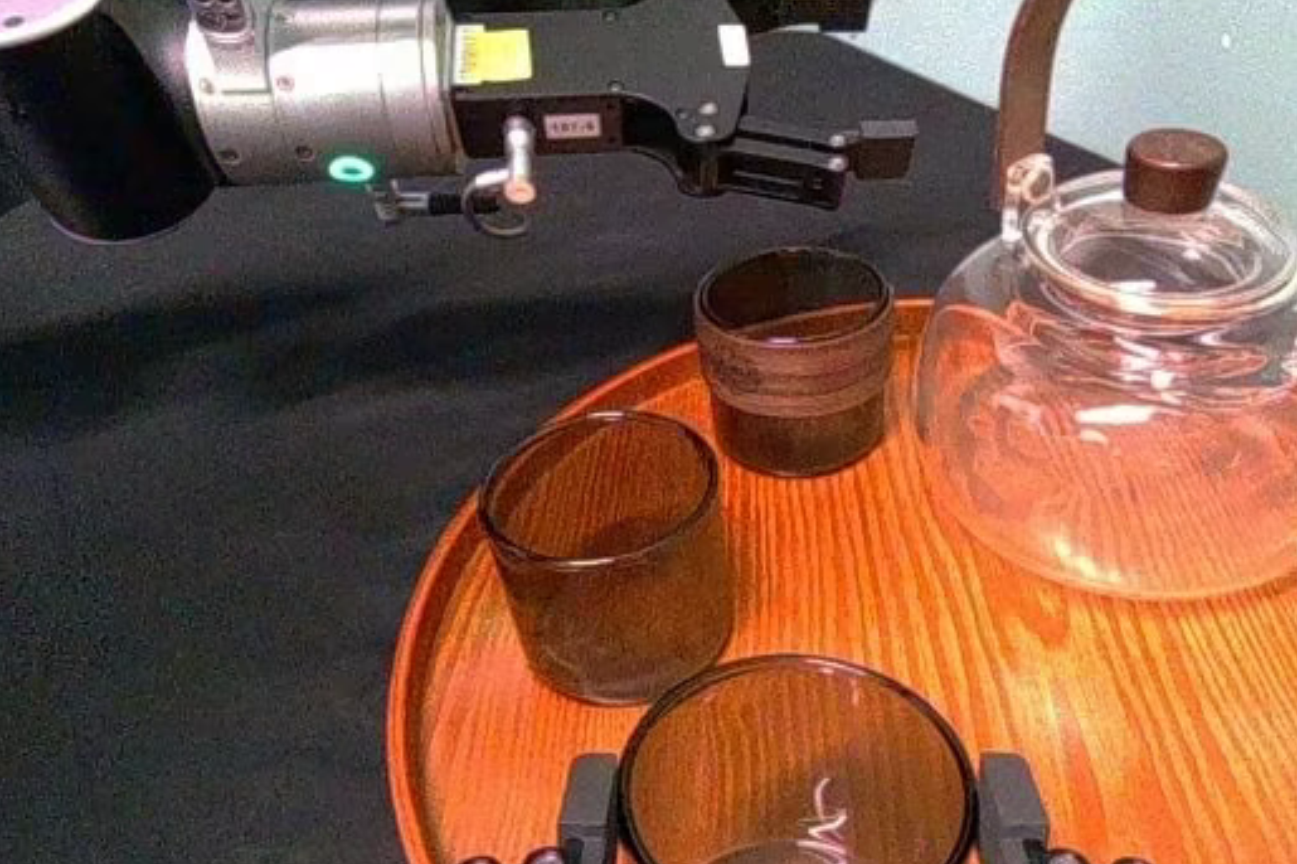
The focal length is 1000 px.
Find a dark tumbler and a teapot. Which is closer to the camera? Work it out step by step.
Dark tumbler: at (598, 515), depth ≈ 32.3 cm
Teapot: at (1157, 386), depth ≈ 26.9 cm
Comparison: 26.9 < 32.3
Closer: teapot
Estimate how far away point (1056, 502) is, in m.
0.290
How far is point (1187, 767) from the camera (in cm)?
25.9
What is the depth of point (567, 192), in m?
0.595
